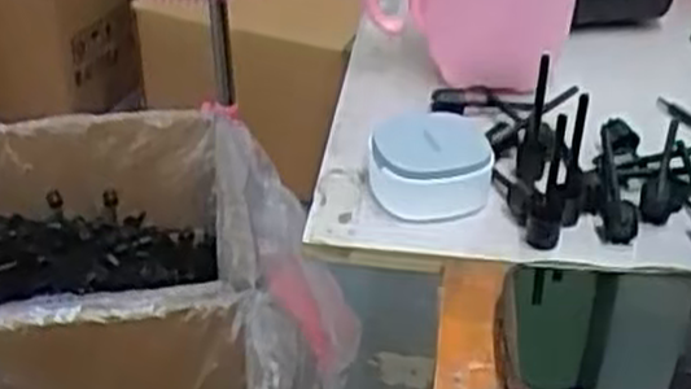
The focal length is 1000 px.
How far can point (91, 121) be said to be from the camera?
3.554ft

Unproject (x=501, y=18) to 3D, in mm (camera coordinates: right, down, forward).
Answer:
(90, -102, 593)

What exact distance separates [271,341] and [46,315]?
18.9 cm

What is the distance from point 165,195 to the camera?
1110 mm

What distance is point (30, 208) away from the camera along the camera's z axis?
42.97 inches

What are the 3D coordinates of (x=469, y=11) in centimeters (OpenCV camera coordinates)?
(7.2, -10.6, 59.2)

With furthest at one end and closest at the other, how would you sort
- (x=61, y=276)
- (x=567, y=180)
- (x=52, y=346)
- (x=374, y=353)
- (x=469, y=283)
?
(x=374, y=353) > (x=61, y=276) > (x=52, y=346) > (x=567, y=180) > (x=469, y=283)

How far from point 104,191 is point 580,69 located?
2.236 feet

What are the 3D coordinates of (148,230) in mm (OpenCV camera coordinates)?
(-220, 40, 1107)

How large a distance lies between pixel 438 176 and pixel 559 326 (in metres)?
0.104

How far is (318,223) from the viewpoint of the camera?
464 millimetres

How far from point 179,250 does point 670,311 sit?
0.740 m

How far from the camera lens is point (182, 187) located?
109.8 centimetres

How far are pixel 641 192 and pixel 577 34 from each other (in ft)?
0.568

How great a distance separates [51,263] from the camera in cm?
102.1

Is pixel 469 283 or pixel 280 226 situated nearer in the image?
pixel 469 283

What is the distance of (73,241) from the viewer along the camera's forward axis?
1.035 meters

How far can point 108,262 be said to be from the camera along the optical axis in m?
1.006

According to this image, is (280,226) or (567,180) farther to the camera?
(280,226)

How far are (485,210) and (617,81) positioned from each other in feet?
0.540

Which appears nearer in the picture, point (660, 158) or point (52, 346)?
point (660, 158)

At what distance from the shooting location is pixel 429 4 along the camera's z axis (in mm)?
602

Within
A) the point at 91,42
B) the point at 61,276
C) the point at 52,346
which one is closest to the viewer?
the point at 52,346
